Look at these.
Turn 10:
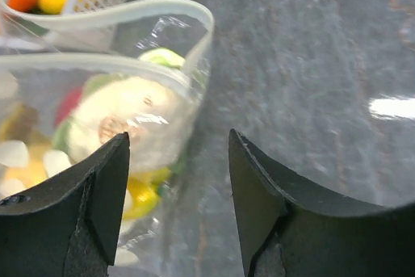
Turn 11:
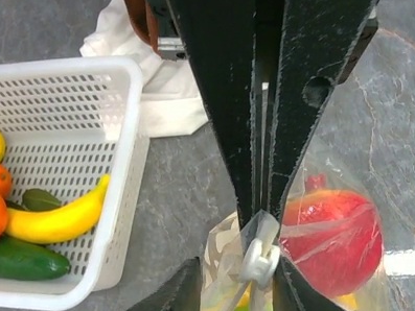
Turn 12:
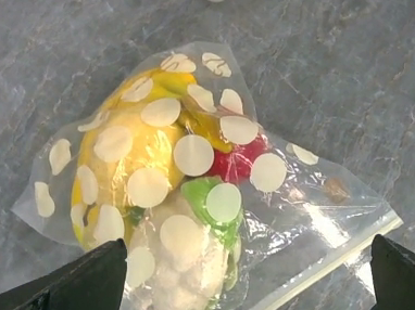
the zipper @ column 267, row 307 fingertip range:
197 mm
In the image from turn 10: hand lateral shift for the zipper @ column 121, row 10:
left by 42 mm
